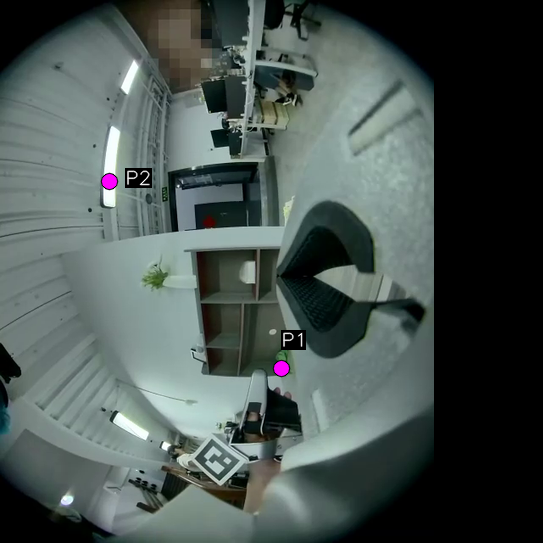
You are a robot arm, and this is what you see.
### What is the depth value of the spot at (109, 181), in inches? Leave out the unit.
40.2

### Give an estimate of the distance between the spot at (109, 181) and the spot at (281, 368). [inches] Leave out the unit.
94.6

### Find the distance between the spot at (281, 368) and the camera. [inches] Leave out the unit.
27.8

